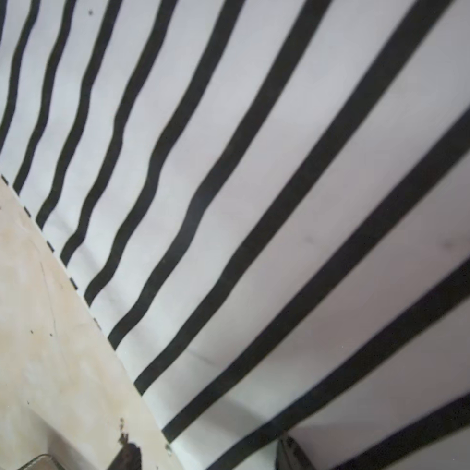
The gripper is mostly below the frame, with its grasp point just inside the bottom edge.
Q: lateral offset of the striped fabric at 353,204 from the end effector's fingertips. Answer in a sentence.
The lateral offset of the striped fabric at 353,204 from the gripper fingertips is 0.033 m right.
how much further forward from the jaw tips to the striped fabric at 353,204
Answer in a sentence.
In the gripper's forward direction, the gap from the tips to the striped fabric at 353,204 measures 0.009 m.
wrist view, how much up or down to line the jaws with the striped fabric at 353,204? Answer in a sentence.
On the wrist cam picture, the striped fabric at 353,204 is away from where the fingers aim, vertically, by 0.068 m up.
